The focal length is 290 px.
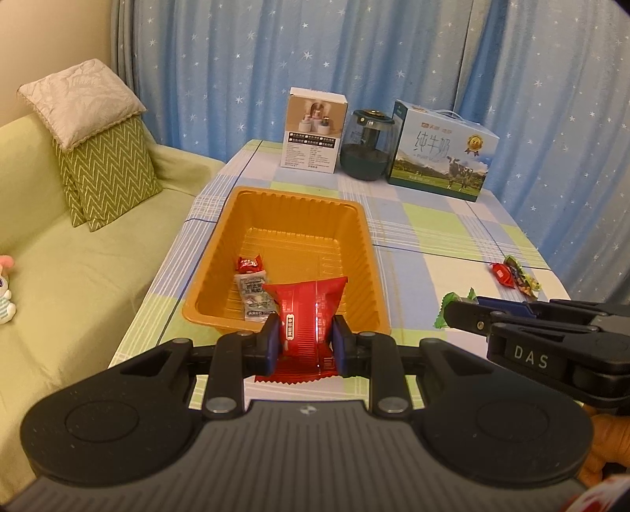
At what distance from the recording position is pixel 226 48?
0.91m

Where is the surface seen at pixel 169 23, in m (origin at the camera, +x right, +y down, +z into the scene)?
(-0.605, -0.987, 0.888)

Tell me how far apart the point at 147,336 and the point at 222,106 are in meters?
1.05

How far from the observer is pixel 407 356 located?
9.2 centimetres

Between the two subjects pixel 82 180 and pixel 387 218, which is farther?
pixel 82 180

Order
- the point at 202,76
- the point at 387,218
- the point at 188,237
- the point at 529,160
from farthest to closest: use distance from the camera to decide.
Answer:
1. the point at 202,76
2. the point at 529,160
3. the point at 387,218
4. the point at 188,237

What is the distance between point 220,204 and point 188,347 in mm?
469

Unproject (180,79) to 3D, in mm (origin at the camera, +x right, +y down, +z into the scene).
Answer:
(-543, -723, 1015)

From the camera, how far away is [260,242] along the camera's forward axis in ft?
1.53

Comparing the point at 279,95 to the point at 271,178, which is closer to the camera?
the point at 271,178

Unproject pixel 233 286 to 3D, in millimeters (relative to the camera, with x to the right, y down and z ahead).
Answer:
(-100, 51, 386)

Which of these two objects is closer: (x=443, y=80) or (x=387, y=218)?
(x=387, y=218)

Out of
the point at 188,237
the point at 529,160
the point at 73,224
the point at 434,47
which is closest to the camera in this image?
the point at 188,237

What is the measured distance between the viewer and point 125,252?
846 mm

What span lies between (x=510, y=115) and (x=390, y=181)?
50.9 cm

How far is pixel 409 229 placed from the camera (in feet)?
1.84

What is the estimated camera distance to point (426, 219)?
1.964 ft

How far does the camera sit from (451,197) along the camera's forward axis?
713mm

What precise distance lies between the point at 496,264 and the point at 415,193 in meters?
0.28

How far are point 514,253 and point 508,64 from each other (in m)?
0.58

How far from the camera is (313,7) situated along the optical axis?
0.72 m

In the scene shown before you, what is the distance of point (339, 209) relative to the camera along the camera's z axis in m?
0.48

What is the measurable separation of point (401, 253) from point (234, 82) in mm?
902
